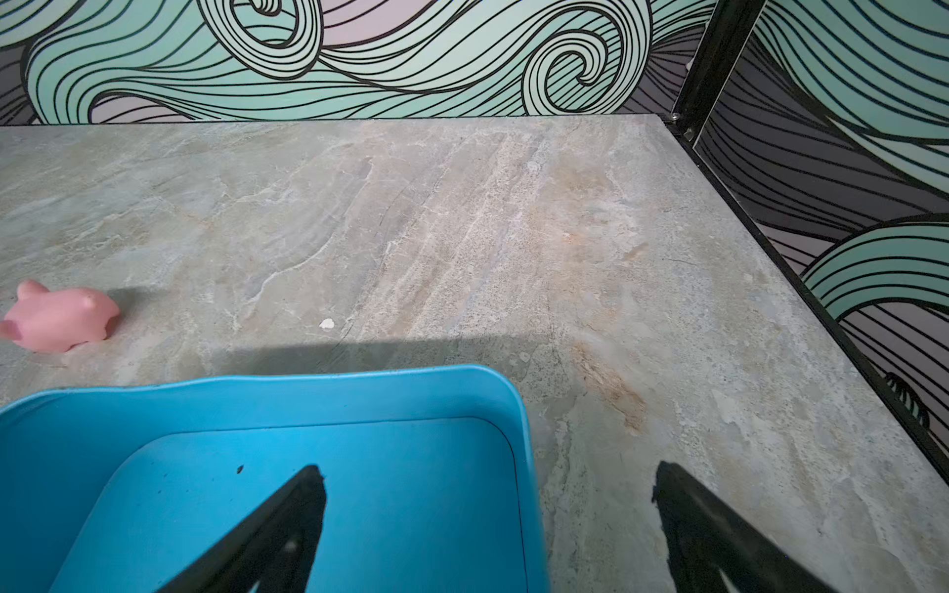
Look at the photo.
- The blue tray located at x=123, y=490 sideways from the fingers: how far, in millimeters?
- 159 mm to the left.
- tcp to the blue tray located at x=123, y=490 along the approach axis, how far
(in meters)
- Roughly 0.034 m.
